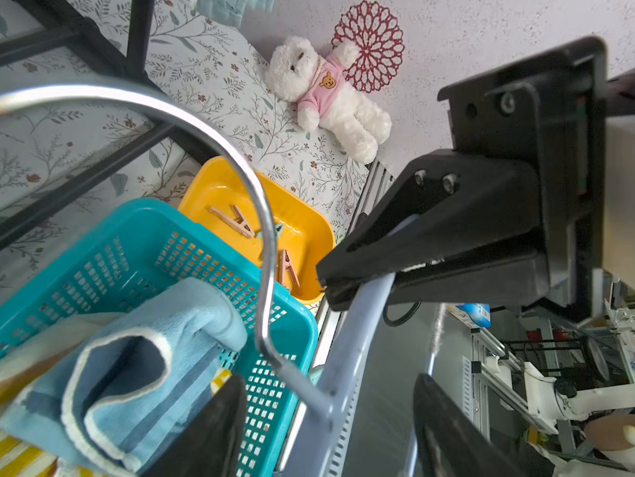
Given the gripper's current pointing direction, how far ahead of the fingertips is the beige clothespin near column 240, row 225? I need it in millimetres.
329 mm from the fingertips.

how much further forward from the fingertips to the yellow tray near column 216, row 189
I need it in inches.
13.9 in more.

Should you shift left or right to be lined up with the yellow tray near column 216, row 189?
Confirmed: left.

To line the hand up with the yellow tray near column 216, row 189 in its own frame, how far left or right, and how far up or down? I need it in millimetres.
The alignment correction needed for the yellow tray near column 216, row 189 in the gripper frame is 189 mm to the left and 43 mm down.

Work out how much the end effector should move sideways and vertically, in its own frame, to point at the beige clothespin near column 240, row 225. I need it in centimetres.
Move the gripper 15.1 cm to the left and 9.2 cm down.

